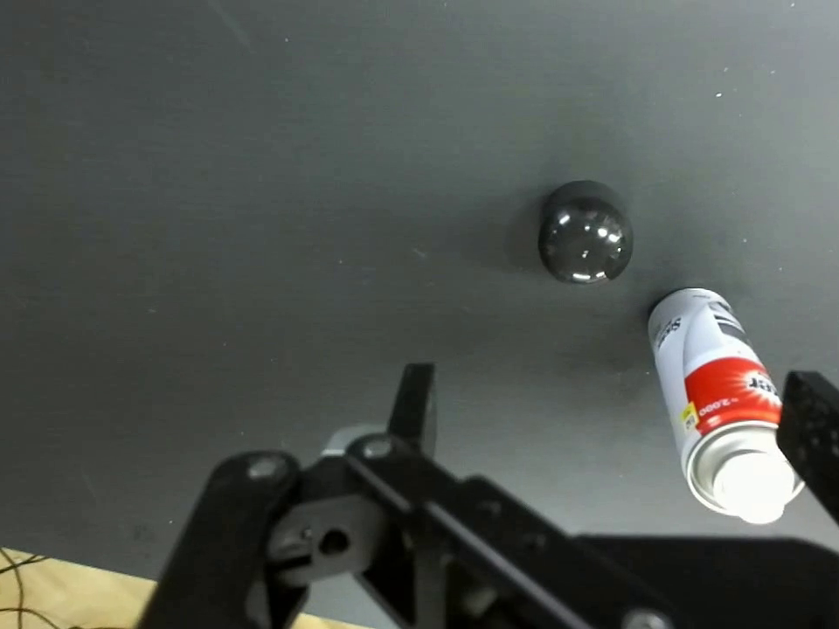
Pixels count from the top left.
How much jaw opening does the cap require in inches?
2.0 in
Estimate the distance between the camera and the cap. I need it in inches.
13.4 in
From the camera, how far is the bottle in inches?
11.9 in
